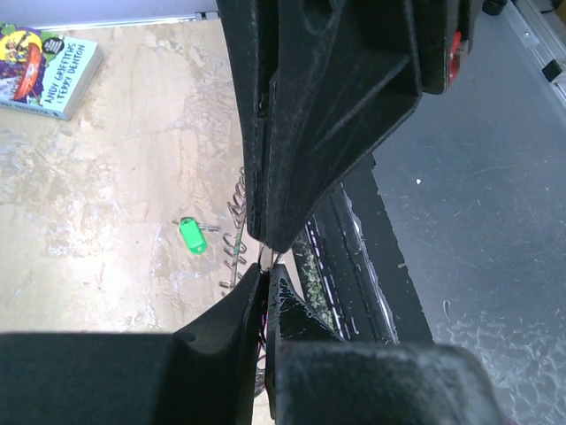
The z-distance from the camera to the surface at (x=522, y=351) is 17 inches.
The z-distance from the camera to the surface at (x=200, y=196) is 18 inches.
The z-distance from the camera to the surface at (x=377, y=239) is 18 inches.
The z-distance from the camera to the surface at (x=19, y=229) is 17 inches.
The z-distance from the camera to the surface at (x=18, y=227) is 17 inches.
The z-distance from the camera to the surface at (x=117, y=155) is 19 inches.
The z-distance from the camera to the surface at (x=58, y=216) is 17 inches.
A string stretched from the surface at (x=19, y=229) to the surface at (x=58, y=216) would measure 2 inches.
